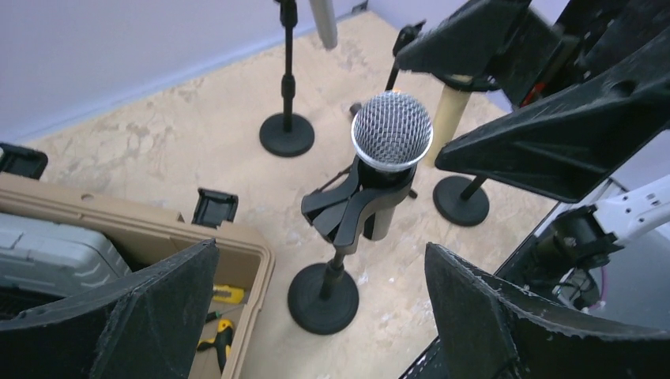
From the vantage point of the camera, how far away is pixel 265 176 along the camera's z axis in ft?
2.075

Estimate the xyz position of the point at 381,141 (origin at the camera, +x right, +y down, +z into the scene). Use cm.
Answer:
(2.6, -3.3, 22.0)

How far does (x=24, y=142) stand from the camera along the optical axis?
0.601 m

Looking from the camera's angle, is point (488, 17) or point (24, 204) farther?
point (24, 204)

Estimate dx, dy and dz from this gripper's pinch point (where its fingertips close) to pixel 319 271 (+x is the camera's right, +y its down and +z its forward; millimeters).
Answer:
(-25, 102, 395)

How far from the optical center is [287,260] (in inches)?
21.81

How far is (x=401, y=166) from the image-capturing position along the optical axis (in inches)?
8.49

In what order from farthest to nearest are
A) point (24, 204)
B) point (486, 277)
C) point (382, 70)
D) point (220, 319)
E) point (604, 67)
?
point (382, 70), point (220, 319), point (24, 204), point (604, 67), point (486, 277)

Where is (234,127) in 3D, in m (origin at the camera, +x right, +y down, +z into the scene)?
(-0.214, -0.131, 0.683)

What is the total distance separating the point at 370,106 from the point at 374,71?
26.10 inches

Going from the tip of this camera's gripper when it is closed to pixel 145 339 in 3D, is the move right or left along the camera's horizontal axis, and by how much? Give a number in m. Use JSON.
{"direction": "left", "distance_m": 0.044}

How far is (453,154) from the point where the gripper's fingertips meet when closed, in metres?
0.078

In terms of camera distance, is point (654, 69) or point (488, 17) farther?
point (488, 17)

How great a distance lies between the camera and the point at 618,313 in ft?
1.887

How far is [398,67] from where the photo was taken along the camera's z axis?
23.3 cm

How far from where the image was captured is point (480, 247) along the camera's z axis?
61.7cm

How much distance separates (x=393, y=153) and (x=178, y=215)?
277mm

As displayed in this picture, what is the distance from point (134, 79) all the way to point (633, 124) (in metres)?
0.794

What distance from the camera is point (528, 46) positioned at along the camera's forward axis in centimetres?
21.4

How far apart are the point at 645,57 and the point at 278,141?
0.580 meters

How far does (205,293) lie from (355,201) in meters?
0.136

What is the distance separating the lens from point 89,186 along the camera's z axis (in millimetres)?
572

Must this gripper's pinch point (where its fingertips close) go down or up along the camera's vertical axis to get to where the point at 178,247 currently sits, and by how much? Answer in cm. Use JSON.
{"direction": "down", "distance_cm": 4.1}

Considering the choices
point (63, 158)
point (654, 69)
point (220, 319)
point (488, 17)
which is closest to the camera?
point (654, 69)

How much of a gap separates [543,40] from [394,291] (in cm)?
43.3

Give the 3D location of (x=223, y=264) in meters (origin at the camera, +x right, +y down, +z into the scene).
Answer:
(-0.147, 0.092, 0.428)

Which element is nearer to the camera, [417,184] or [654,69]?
[654,69]
